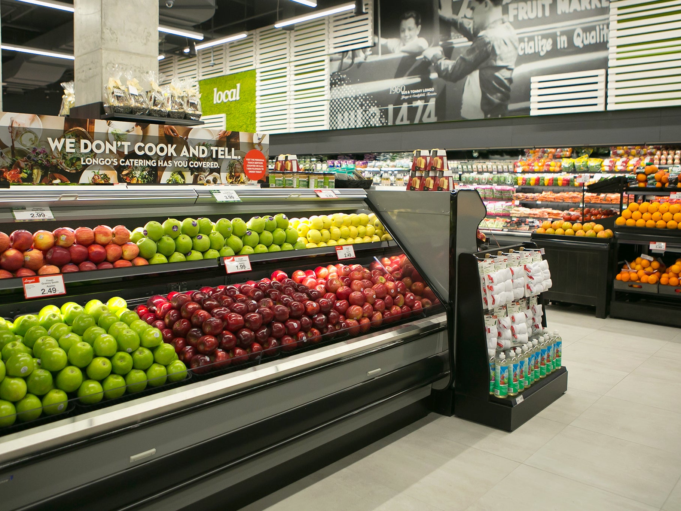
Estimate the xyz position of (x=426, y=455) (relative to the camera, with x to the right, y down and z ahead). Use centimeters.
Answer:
(48, 111, 295)

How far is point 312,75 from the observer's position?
36.1 ft

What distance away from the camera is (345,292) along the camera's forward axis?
311cm

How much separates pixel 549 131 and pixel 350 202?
5.29 metres

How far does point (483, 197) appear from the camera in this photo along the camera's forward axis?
882 centimetres

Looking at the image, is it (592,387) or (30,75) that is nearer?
(592,387)

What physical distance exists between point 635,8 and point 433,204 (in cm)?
596

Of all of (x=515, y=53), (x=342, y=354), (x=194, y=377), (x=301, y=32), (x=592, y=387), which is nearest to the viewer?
(x=194, y=377)

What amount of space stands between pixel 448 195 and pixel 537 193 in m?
5.74

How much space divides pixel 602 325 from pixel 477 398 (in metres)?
3.37

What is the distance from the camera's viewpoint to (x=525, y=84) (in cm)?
821

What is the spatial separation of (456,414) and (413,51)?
7733mm

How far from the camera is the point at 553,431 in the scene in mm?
3277

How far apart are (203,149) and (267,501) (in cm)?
222

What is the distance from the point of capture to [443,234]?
3.39 metres

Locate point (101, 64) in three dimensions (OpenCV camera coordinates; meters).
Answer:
(-2.21, -1.77, 4.84)

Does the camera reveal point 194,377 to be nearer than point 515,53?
Yes

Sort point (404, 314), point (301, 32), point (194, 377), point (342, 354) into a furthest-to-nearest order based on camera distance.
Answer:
point (301, 32), point (404, 314), point (342, 354), point (194, 377)

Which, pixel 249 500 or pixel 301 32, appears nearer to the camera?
pixel 249 500

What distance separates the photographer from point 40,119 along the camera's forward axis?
276 cm

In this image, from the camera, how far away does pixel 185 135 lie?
342 centimetres

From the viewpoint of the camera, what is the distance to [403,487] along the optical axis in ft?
8.56

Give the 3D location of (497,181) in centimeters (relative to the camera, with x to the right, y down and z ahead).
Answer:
(257, -122, 869)
